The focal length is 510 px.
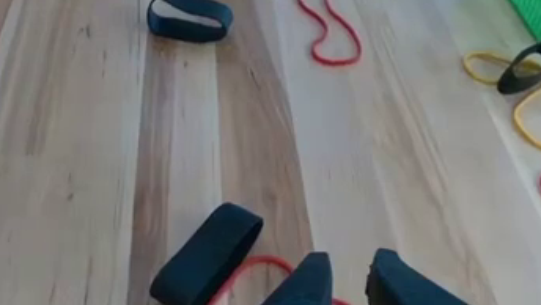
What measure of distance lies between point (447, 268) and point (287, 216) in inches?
3.39

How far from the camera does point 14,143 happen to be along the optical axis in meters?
0.278

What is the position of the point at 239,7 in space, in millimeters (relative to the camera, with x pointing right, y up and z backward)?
(-21, 105, -380)

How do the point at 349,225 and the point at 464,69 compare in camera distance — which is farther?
the point at 464,69

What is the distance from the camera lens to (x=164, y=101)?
1.014 ft

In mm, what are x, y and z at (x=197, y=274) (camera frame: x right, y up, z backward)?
(-31, -53, -219)

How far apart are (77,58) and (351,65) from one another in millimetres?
175

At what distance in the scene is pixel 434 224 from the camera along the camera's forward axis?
26.8cm

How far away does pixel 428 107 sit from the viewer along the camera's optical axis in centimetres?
33.0

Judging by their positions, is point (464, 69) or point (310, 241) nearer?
point (310, 241)

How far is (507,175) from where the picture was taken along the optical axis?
0.973 feet

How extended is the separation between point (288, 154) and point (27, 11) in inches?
7.96

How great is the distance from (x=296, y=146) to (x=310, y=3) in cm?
14.7

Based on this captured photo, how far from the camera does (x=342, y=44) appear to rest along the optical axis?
0.363m

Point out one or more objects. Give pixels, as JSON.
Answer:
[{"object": "black band", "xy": [206, 255]}]

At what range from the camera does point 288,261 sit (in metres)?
0.246

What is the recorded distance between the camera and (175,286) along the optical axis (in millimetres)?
215

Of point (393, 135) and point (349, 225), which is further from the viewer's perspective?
point (393, 135)
